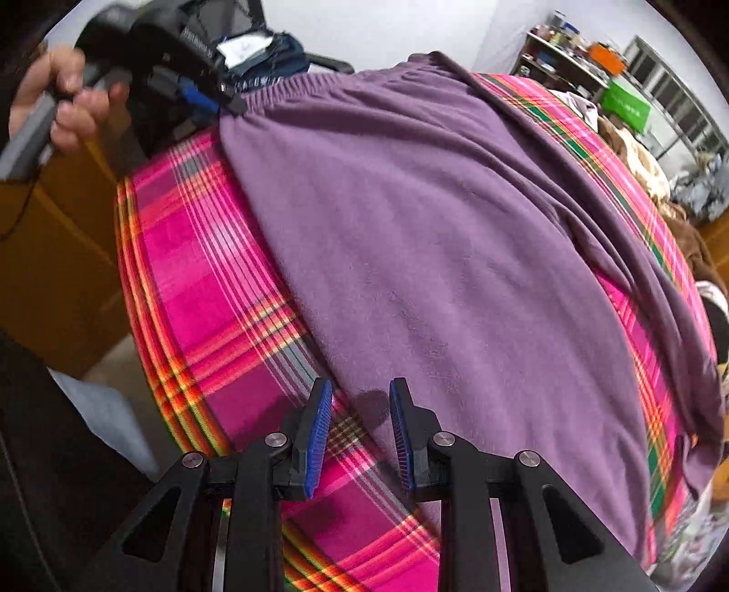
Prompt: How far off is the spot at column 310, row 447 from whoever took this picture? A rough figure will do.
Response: about 3 in

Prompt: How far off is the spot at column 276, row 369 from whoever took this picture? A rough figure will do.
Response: about 5 in

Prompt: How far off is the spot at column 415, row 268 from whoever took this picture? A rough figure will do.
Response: about 6 in

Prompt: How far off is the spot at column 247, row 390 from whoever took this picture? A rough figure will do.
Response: about 5 in

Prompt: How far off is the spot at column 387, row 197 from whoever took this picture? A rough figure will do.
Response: about 7 in

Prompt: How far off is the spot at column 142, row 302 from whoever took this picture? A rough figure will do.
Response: about 5 in

